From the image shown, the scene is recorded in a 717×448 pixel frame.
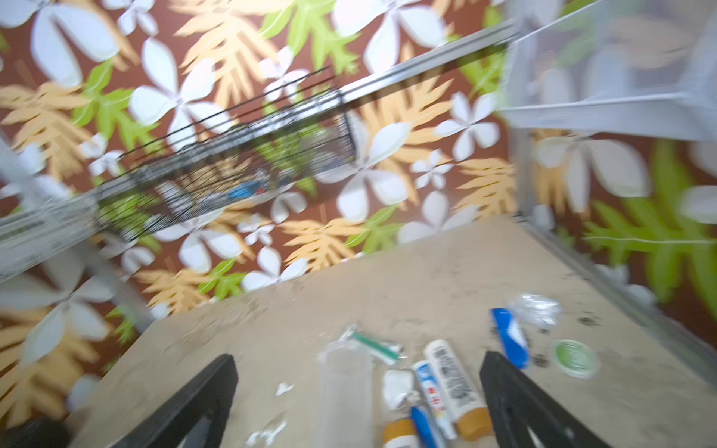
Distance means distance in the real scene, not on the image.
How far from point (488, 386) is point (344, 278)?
577 millimetres

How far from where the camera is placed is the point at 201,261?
766 millimetres

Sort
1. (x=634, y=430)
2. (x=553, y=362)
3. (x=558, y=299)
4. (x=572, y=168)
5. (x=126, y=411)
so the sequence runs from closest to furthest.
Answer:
(x=634, y=430), (x=553, y=362), (x=558, y=299), (x=572, y=168), (x=126, y=411)

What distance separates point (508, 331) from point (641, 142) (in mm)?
305

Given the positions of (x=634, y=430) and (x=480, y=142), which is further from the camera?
(x=480, y=142)

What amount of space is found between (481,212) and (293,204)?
51.7 centimetres

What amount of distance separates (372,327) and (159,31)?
713 millimetres

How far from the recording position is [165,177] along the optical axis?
637mm

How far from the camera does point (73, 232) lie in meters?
0.590

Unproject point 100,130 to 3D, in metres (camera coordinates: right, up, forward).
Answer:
(-0.618, 0.208, 0.605)

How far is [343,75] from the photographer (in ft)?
1.817

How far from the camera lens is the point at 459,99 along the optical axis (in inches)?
22.83

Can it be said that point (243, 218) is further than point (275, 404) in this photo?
Yes

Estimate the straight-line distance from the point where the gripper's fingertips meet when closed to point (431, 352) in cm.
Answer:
33.9

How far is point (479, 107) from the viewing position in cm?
58.8

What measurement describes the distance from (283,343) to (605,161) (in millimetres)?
667

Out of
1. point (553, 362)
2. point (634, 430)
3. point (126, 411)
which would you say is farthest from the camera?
point (126, 411)

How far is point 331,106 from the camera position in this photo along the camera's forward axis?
54.9 cm

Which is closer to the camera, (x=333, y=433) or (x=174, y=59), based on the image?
(x=333, y=433)

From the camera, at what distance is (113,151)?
626 millimetres

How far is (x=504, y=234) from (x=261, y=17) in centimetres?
68.5

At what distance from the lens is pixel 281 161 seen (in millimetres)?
593

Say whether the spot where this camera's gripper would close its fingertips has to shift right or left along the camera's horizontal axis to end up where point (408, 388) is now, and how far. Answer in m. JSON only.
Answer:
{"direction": "right", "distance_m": 0.076}

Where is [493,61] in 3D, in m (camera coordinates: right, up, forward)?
(0.298, 0.329, 0.550)

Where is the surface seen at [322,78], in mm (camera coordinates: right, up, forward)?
(-77, 297, 555)

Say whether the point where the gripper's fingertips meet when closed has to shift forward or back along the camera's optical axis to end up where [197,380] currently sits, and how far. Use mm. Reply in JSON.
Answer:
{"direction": "back", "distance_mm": 18}

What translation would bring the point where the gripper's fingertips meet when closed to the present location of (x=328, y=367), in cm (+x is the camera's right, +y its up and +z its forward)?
(-5.2, -19.1, 35.6)
